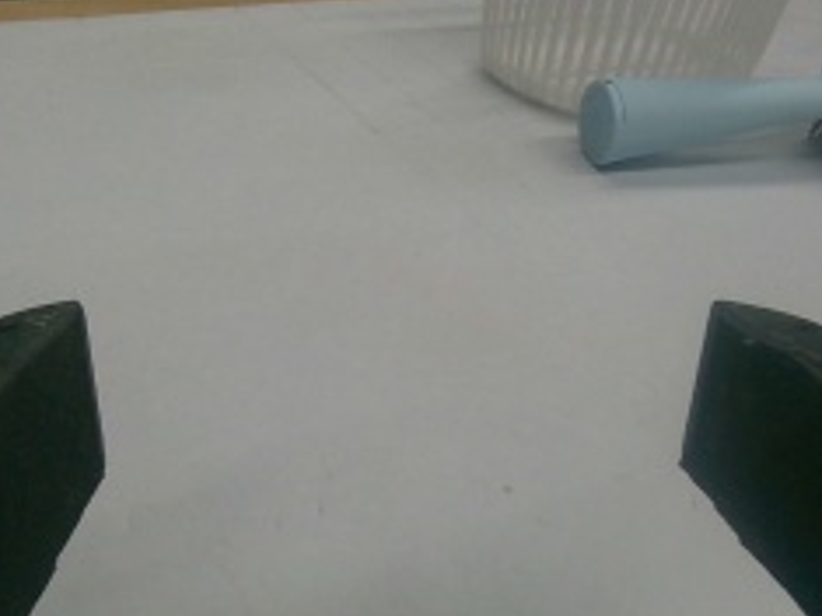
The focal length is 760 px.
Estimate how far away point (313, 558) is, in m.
0.15
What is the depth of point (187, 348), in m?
0.19
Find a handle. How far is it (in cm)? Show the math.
Position in the image: (645, 117)
Edge pixels: (581, 128), (796, 80)
Apparent size = √((796 − 581)² + (128 − 80)²) = 220 px
Real size ≈ 8.6 cm
Distance from the camera = focal length × real size ÷ apparent size = 760 × 8.6 ÷ 220 = 29.7 cm
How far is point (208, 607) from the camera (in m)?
0.14
